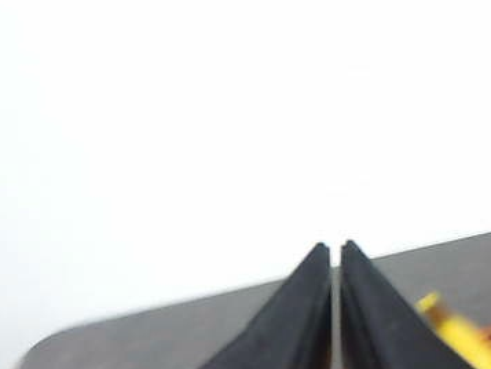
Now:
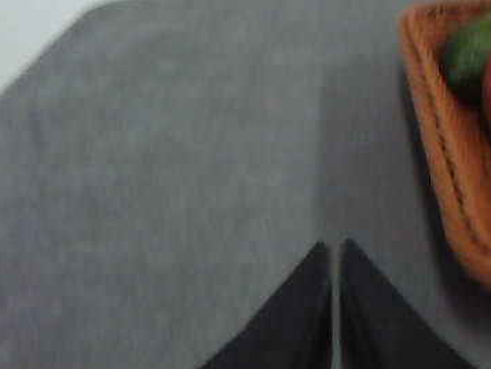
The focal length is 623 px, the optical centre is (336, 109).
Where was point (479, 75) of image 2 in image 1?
out of view
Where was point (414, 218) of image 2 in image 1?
out of view
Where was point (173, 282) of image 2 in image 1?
out of view
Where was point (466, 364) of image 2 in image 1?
on the gripper
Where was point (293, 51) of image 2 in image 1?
out of view
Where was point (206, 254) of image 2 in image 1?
out of view
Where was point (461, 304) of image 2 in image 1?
out of view
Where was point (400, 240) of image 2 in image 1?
out of view
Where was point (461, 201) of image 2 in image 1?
out of view
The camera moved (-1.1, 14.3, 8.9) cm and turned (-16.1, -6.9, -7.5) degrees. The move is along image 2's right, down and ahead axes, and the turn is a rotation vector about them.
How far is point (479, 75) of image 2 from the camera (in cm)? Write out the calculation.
Match in image 1: out of view, so can't triangulate
Depth by eye: about 38.6 cm
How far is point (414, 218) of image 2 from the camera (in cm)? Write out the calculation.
Match in image 1: out of view, so can't triangulate
Depth by eye: about 33.7 cm
